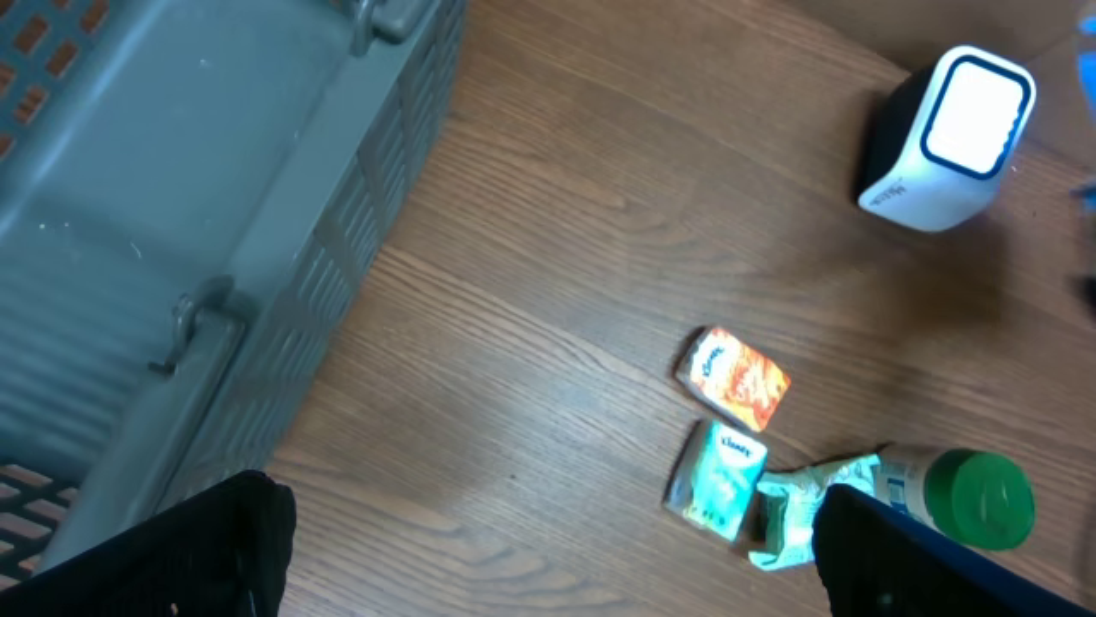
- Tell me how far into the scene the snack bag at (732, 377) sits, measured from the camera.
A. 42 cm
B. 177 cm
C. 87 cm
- A
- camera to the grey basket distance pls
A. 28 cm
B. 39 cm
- B
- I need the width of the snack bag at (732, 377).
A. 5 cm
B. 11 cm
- A
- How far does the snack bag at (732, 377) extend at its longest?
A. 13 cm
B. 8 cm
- B
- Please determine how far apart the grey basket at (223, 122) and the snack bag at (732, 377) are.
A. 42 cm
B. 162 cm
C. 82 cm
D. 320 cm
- A
